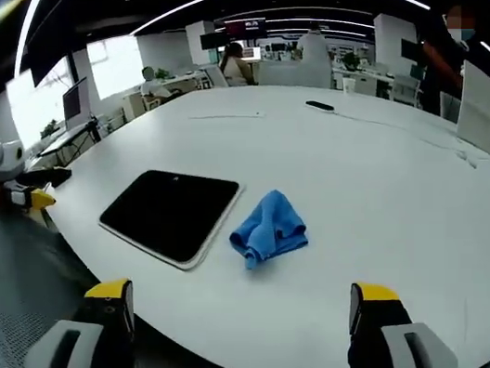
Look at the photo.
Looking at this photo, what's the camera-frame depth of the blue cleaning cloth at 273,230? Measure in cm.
21.1
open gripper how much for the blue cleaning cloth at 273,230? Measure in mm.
84
